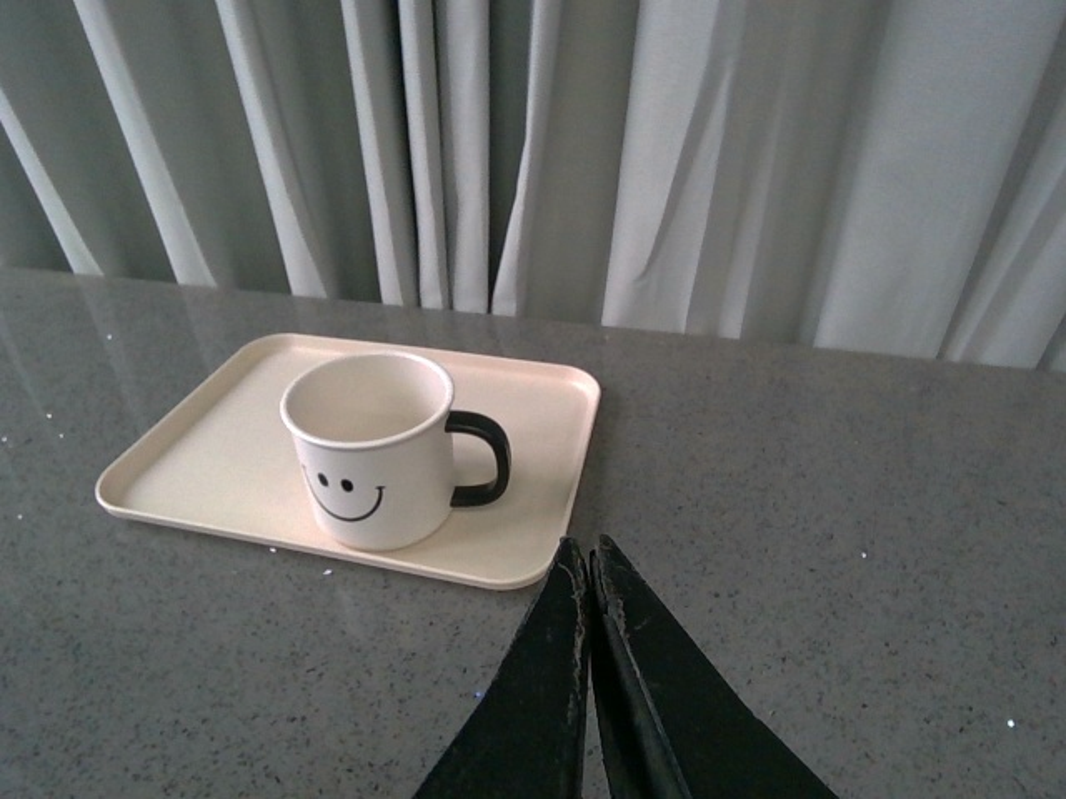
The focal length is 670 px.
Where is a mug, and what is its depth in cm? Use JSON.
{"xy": [372, 420], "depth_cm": 42.0}
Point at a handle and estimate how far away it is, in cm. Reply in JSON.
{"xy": [468, 423], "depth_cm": 37.2}
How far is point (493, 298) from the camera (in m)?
0.631
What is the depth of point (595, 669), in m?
0.088
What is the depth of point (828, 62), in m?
0.468
